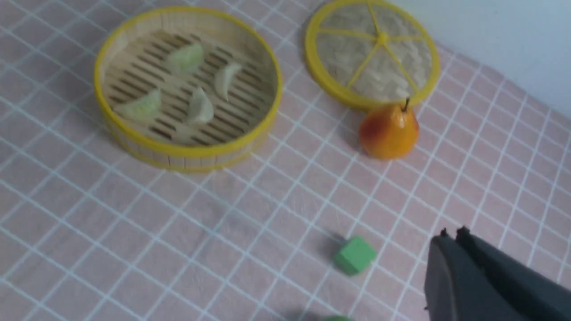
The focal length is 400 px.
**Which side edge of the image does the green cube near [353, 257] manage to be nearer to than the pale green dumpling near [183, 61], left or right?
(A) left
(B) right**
(B)

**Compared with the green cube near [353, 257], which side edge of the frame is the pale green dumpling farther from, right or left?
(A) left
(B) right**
(B)

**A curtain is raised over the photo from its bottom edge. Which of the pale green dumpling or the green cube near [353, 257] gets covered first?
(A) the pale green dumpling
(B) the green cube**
(B)

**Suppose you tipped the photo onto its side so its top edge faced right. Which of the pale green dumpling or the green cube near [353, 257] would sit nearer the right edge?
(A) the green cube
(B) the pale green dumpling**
(B)

